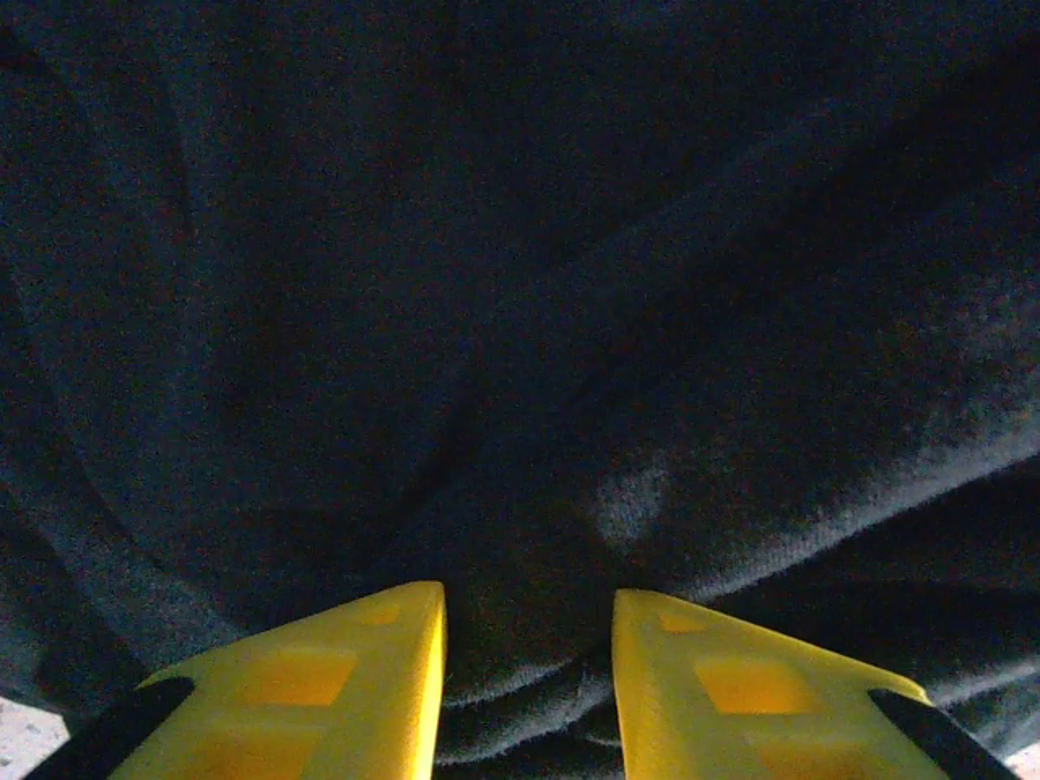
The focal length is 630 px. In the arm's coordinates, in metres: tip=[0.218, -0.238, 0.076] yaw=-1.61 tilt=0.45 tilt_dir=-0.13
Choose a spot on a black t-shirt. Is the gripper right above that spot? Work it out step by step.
Black t-shirt: pixel (540, 307)
Going straight down, the gripper lands at: (528, 621)
Error right in the picture ~ 0.003 m
Error up in the picture ~ 0.047 m
Picture right, in the arm's axes = (cos(yaw), sin(yaw)) = (cos(-1.61), sin(-1.61)) = (-0.039, -0.999)
Picture up, in the arm's axes = (-sin(yaw), cos(yaw)) = (0.999, -0.039)
Move = error right * picture right + error up * picture up = 0.003 * (-0.039, -0.999) + 0.047 * (0.999, -0.039) = (0.047, -0.005) m
New position = tip + move = (0.218, -0.238) + (0.047, -0.005) = (0.265, -0.243) m
Length of the move = sqrt(0.047**2 + (-0.005)**2) = 0.047 m
Lined up (within 0.02 m)? 0.047 >= 0.02, so no
